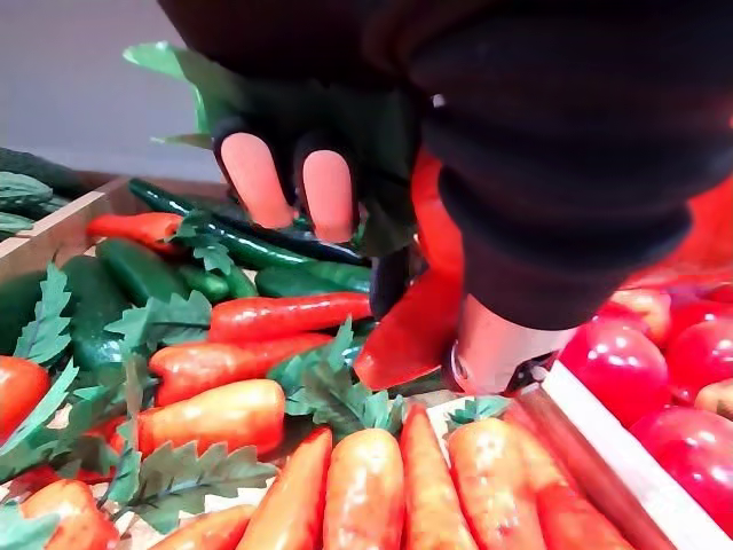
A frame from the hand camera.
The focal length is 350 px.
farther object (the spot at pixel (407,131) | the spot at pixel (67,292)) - The spot at pixel (67,292).
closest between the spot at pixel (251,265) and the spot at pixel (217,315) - The spot at pixel (217,315).
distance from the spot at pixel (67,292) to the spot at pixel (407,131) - 0.30 metres.
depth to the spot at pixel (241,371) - 0.22 metres.
